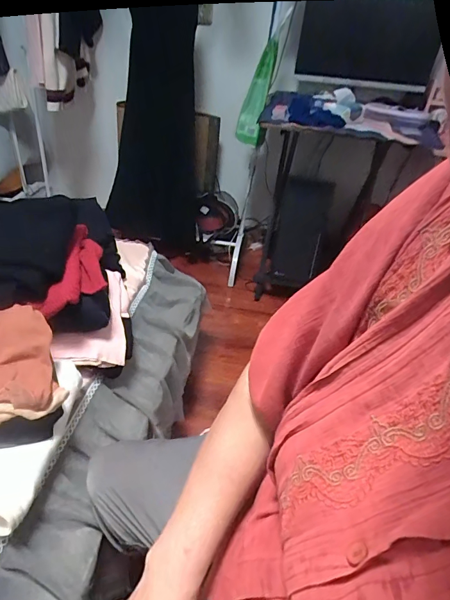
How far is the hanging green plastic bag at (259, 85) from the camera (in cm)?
156.4
